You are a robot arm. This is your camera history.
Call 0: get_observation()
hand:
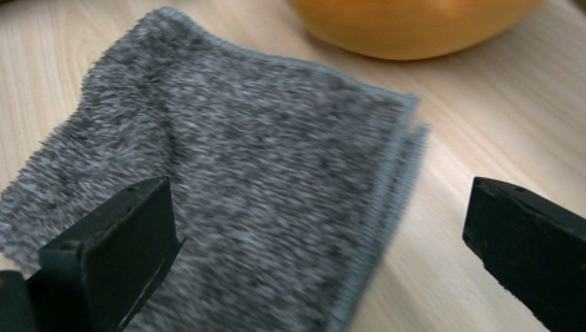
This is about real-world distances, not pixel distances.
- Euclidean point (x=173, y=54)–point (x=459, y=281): 18.5 centimeters.
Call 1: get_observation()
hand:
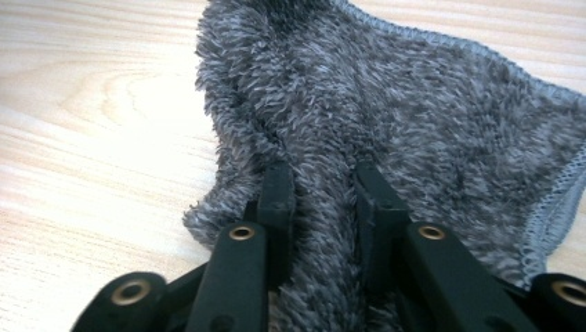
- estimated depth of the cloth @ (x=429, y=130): 10.6 centimeters.
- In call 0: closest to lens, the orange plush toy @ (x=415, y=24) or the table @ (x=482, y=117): The orange plush toy.
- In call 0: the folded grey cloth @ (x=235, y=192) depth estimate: 14.3 centimeters.
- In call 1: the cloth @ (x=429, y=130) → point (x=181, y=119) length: 10.4 centimeters.
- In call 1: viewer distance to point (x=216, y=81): 9.8 centimeters.
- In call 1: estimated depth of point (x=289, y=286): 7.8 centimeters.
